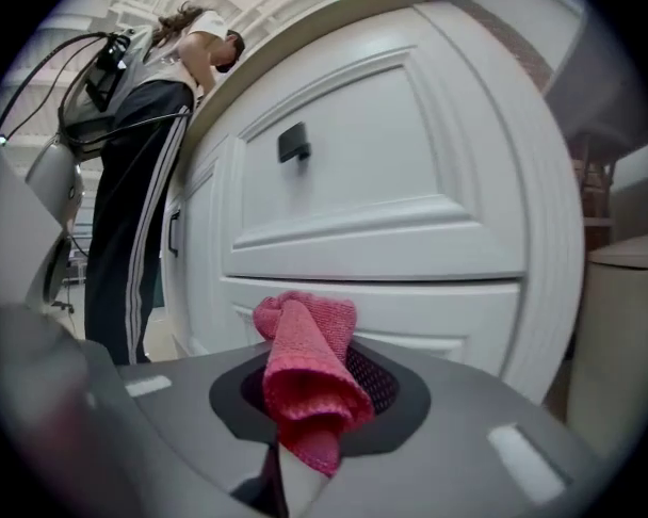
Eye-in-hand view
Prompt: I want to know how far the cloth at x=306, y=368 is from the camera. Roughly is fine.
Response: 51 mm

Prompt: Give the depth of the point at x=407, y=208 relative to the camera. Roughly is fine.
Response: 89 mm

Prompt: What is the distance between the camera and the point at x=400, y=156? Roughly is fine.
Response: 90 mm

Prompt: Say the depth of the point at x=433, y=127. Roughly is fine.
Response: 75 mm

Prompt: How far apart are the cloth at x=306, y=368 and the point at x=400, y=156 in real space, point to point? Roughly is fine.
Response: 128 mm

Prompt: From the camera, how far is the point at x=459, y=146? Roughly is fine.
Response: 68 mm

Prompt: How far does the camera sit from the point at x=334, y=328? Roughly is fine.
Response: 87 mm

